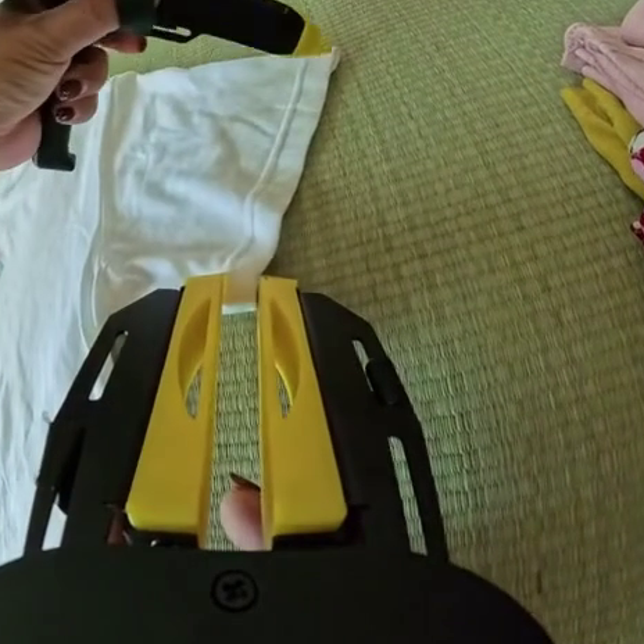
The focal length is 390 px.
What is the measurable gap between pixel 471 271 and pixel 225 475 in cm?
13.6

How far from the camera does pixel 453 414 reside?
14.5cm

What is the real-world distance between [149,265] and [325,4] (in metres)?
0.241

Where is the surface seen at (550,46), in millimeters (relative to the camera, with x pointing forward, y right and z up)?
(174, 141, 150)

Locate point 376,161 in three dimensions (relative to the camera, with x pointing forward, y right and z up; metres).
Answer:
(0.188, 0.030, 0.079)

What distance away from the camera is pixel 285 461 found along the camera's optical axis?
0.232 ft

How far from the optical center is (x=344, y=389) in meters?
0.086

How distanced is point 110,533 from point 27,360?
0.243 metres

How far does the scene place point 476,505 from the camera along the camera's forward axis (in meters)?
0.132

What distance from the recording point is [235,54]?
0.836ft

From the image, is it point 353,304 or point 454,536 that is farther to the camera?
point 353,304

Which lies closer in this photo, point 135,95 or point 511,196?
point 511,196

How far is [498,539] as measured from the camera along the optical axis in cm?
12.6

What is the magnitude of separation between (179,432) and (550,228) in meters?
0.161

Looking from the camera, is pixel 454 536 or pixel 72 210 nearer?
pixel 454 536

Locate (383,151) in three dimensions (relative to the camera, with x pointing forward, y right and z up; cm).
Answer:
(18.9, 3.4, 8.5)

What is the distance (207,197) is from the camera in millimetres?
213

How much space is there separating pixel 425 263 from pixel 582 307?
68 millimetres

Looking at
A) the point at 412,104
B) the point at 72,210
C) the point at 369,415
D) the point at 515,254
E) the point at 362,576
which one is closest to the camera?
the point at 362,576

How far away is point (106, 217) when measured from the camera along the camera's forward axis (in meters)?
0.235

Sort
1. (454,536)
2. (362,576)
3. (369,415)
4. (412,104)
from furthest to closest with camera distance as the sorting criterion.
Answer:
(412,104) > (454,536) > (369,415) > (362,576)

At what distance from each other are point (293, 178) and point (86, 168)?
0.194 m

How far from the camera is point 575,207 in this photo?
0.494ft
